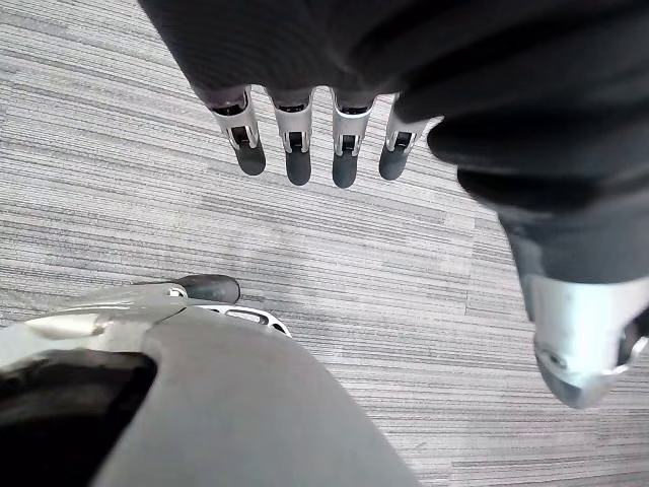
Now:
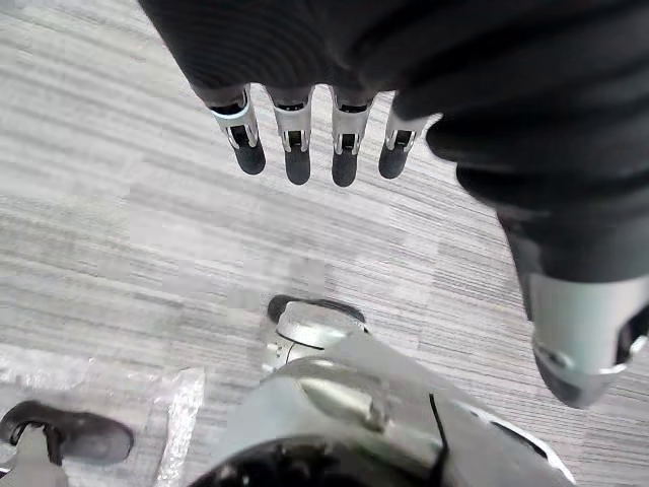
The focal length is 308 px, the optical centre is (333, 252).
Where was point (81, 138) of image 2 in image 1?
[149, 156]
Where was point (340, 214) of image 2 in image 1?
[388, 201]
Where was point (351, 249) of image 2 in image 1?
[400, 232]
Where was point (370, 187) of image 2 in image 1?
[412, 172]
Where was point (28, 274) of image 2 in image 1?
[124, 290]
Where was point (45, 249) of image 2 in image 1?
[135, 265]
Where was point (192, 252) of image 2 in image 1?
[264, 252]
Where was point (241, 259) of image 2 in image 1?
[308, 253]
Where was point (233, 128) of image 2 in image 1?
on the gripper
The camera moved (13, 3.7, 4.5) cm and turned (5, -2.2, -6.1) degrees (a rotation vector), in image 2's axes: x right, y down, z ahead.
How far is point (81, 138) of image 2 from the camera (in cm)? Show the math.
Match in image 1: (149, 156)
Lens distortion: small
Corrected for the turn = (149, 156) rotated by (-5, 2.2, 6.1) degrees = (178, 169)
Shift in x = 178 − 81 = 97 px
Pixels from centre = 178 − 333 = -155 px
Depth = (focal length × move right − pixels from centre × move ahead) ÷ shift = (308 × 13 − (-155) × 4.5) ÷ 97 = (4004 − (-697.5)) ÷ 97 = 4701.5 ÷ 97 = 48.5 cm
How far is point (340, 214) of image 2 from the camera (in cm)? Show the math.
Match in image 1: (388, 201)
Lens distortion: small
Corrected for the turn = (388, 201) rotated by (-5, 2.2, 6.1) degrees = (403, 235)
Shift in x = 403 − 340 = 63 px
Pixels from centre = 403 − 333 = 70 px
Depth = (focal length × move right − pixels from centre × move ahead) ÷ shift = (308 × 13 − 70 × 4.5) ÷ 63 = (4004 − 315) ÷ 63 = 3689 ÷ 63 = 58.6 cm
